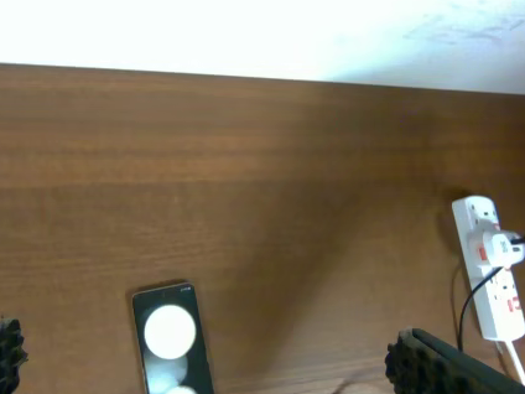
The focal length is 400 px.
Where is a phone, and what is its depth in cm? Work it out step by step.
Location: (180, 388)
Endpoints: (143, 365), (206, 353)
Span in pixels = √((206 − 143)² + (365 − 353)²) = 64 px
Physical span ≈ 6.9 cm
Depth = focal length × physical span / span in pixels = 400 × 6.9 / 64 = 43.1 cm
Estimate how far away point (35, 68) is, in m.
0.466
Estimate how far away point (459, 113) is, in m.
0.671
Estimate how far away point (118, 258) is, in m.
0.443
